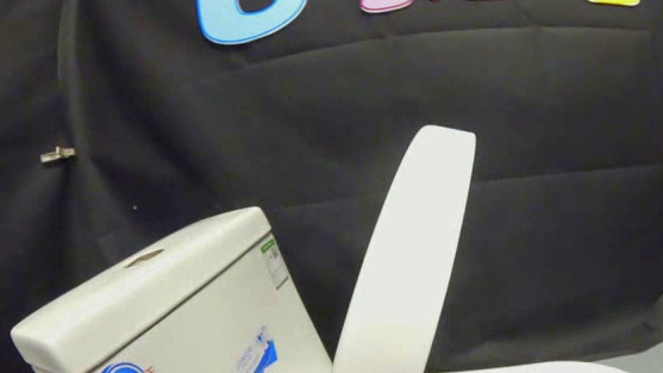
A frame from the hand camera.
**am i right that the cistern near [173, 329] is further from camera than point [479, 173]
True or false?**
False

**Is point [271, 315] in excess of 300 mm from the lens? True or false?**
True

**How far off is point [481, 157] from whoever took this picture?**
About 72.2 cm.

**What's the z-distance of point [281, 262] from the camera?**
The camera is 47.3 cm from point [281, 262].

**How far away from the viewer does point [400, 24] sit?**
Estimated at 72.2 cm.

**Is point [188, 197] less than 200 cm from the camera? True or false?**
True

